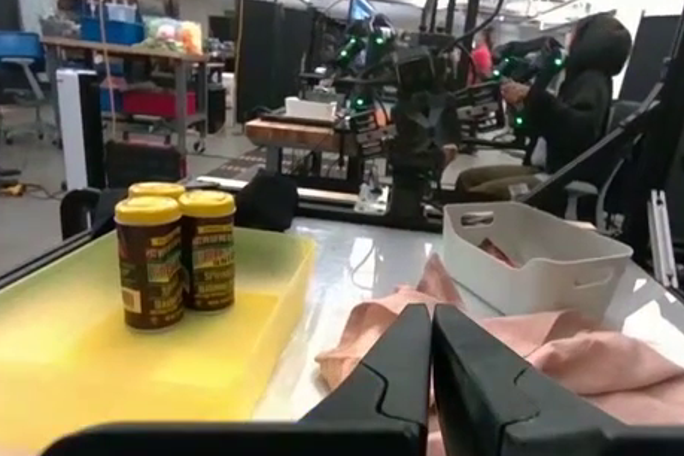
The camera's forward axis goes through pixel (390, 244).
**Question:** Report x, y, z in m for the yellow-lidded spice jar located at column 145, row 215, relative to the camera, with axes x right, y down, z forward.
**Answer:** (-0.195, -0.023, 0.383)

